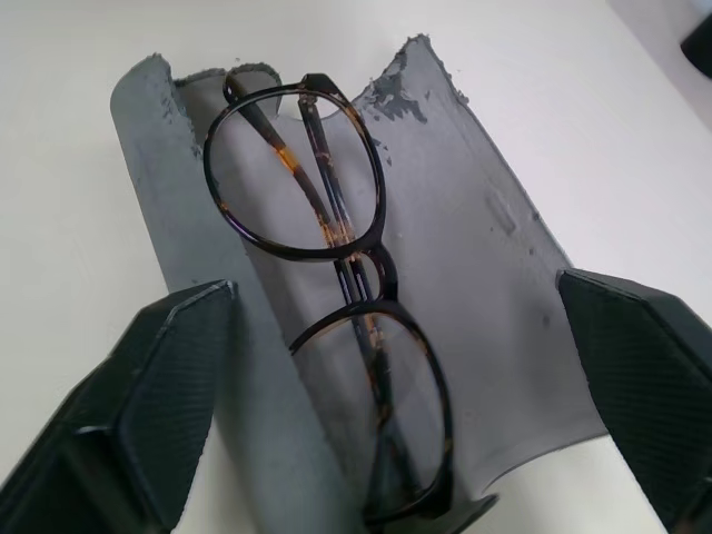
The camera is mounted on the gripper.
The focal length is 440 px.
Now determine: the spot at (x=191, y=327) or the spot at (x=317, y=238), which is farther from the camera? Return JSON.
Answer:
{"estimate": "spot at (x=317, y=238)"}
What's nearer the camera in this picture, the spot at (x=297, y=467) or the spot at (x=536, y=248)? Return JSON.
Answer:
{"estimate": "spot at (x=297, y=467)"}
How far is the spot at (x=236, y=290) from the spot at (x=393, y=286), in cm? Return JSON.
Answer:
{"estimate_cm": 5.0}
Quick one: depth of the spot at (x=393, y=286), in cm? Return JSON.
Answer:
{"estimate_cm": 13.2}
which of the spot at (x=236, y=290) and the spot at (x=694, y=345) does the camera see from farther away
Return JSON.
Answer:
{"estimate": "spot at (x=236, y=290)"}
